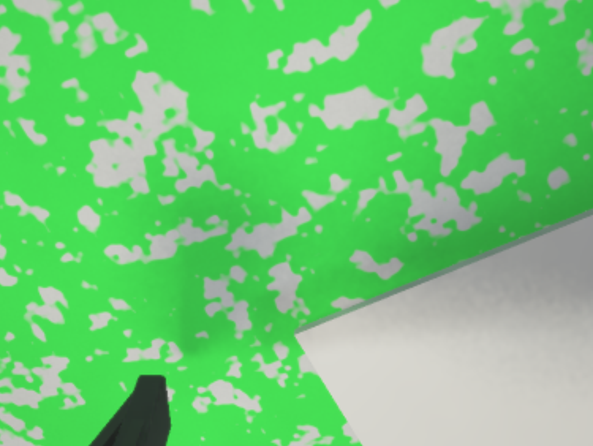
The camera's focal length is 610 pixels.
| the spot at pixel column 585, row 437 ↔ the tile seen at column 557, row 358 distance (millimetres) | 26 |
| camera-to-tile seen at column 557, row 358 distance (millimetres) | 136 |
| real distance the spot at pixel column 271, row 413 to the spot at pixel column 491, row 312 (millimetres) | 59 |
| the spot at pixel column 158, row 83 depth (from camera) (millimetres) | 116 |
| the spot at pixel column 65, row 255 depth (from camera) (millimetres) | 133 |
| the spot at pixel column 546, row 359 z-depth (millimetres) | 136 |
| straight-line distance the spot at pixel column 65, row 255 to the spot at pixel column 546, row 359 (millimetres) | 110 |
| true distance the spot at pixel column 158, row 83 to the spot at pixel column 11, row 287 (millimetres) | 60 |
